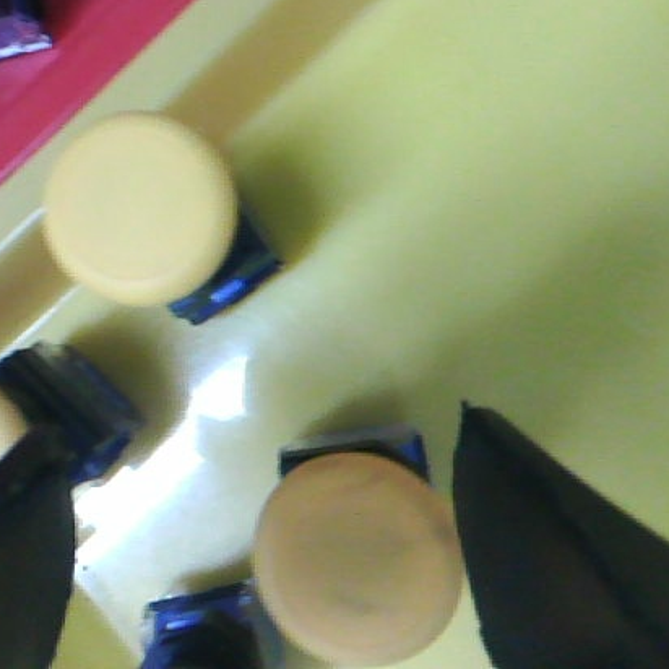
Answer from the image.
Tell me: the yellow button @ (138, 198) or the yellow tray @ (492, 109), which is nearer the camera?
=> The yellow button
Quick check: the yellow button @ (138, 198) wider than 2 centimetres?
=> Yes
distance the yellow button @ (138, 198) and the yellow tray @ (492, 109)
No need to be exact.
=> Approximately 11 centimetres
